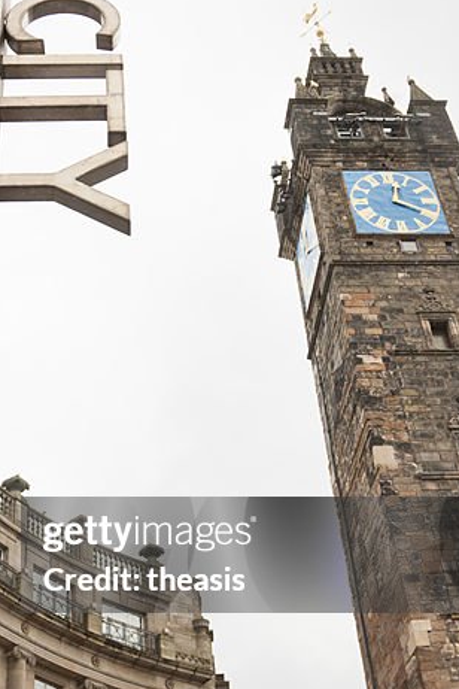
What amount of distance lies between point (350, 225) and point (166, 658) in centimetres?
1807

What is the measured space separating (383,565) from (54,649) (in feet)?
40.4

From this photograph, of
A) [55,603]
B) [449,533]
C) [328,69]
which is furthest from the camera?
[328,69]

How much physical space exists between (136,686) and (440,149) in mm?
24885

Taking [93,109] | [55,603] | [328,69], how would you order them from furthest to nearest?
[328,69] > [55,603] > [93,109]

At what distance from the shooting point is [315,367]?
149 feet

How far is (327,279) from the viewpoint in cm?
4104

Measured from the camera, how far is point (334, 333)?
40.3m

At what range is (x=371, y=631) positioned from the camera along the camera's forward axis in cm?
3496

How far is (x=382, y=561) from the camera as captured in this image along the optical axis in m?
33.7

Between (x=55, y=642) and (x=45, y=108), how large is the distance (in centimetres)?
3533

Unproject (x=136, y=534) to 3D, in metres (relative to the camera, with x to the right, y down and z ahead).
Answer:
(-3.99, 8.07, 45.99)

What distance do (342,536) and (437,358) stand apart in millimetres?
7245

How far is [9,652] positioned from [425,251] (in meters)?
21.0

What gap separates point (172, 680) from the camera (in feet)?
135

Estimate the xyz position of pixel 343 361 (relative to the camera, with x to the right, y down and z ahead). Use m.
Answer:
(4.01, 0.59, 38.84)

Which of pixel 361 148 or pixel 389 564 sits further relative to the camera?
pixel 361 148

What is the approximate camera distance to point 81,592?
41419 millimetres

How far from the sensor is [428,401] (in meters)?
36.1

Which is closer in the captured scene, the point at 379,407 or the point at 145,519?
the point at 379,407

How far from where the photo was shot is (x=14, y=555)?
39216mm

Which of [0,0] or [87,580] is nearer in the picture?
[0,0]

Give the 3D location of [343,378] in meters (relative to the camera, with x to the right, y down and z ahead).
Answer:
(4.01, 1.17, 38.93)
